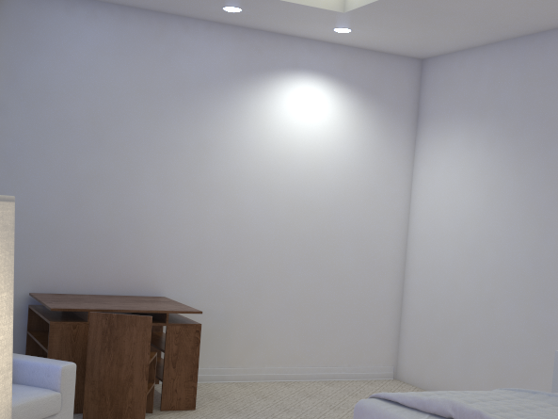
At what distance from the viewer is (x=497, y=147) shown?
18.6 feet

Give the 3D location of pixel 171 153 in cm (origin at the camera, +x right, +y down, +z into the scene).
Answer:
(-73, -38, 567)

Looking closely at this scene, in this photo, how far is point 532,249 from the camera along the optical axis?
5.28 m

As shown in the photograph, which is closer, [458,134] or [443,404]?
[443,404]

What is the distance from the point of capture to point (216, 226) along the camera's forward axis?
5.83 meters

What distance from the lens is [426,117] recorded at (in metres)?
6.42

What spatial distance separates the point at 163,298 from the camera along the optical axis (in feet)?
18.3

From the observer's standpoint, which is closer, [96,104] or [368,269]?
[96,104]

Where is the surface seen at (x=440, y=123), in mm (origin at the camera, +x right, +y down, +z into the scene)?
(1204, -635, 6256)

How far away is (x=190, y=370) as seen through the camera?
4.96 m

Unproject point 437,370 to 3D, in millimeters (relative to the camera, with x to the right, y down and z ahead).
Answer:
(1156, 1177, 6056)

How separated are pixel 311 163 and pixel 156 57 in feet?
4.47

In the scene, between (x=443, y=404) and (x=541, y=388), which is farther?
(x=541, y=388)

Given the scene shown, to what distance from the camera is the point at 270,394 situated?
18.3ft

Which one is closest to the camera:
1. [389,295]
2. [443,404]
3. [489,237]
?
[443,404]

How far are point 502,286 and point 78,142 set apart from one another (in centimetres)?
293

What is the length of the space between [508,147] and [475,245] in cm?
71

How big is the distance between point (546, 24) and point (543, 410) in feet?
9.35

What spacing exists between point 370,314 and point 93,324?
2.57 m

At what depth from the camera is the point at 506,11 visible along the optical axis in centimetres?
496

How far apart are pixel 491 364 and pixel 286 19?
266 centimetres

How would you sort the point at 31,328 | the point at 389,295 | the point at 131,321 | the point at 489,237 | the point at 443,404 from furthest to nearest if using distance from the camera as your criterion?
1. the point at 389,295
2. the point at 489,237
3. the point at 31,328
4. the point at 131,321
5. the point at 443,404

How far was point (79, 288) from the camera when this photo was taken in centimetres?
542
